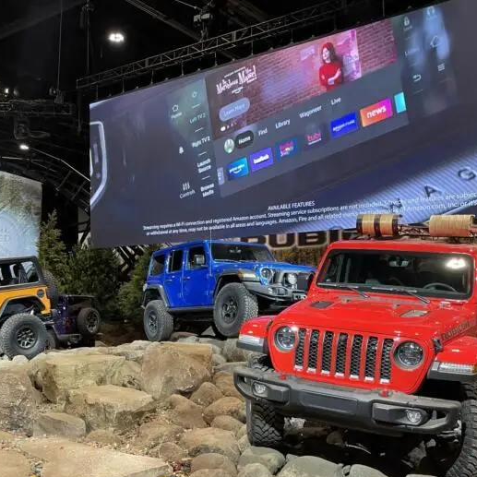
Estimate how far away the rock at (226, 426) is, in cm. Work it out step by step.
Opposite edges: (212, 420), (246, 433)
True size ~ 30.2 cm
Size in pixels = sqrt((246 - 212)**2 + (433 - 420)**2) = 36 px
Focal length ~ 550 px
Distance from the camera = focal length * true size / size in pixels = 550 * 30.2 / 36 = 461.4 cm
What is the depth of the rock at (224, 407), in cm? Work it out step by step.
Opposite edges: (204, 409), (244, 409)
True size ~ 36.4 cm
Size in pixels = 244 - 204 = 40 px
Distance from the camera = focal length * true size / size in pixels = 550 * 36.4 / 40 = 500.5 cm
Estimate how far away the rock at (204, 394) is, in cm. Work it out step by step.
Opposite edges: (197, 404), (216, 385)
True size ~ 25.9 cm
Size in pixels = sqrt((216 - 197)**2 + (404 - 385)**2) = 27 px
Distance from the camera = focal length * true size / size in pixels = 550 * 25.9 / 27 = 527.6 cm
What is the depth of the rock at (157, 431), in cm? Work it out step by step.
Opposite edges: (137, 441), (182, 427)
True size ~ 38.2 cm
Size in pixels = sqrt((182 - 137)**2 + (441 - 427)**2) = 47 px
Distance from the camera = focal length * true size / size in pixels = 550 * 38.2 / 47 = 447.0 cm
